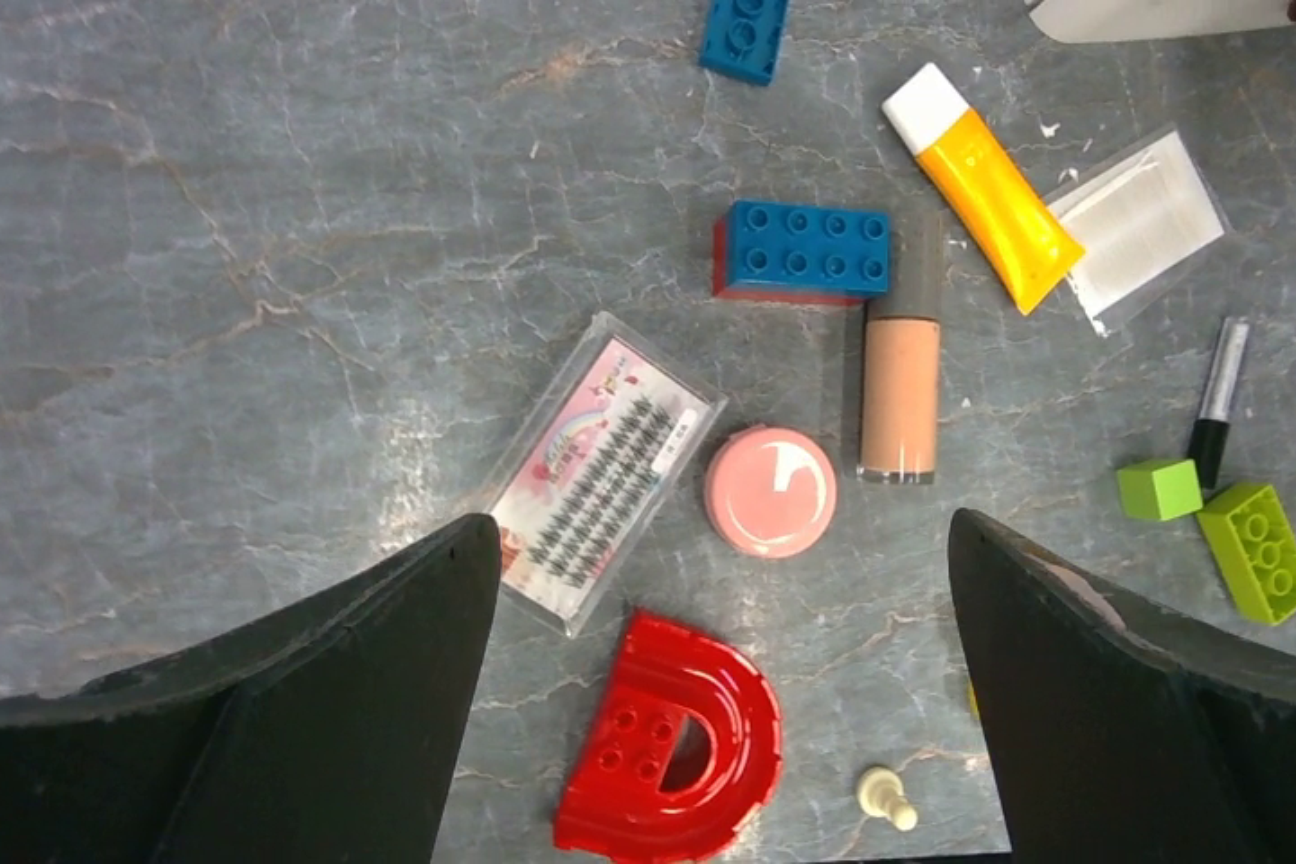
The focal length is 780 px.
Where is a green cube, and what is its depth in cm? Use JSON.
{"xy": [1160, 485], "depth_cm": 36.3}
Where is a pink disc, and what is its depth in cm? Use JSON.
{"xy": [767, 472], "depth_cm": 32.3}
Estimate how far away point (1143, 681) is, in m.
0.080
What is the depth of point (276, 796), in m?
0.074
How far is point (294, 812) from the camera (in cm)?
7.8
